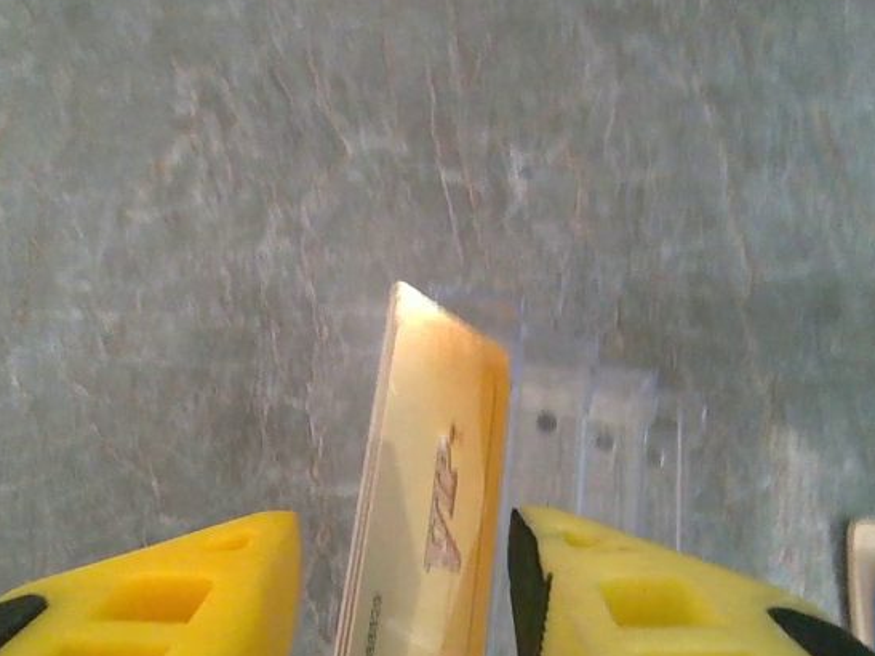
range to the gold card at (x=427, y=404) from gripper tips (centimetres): 5
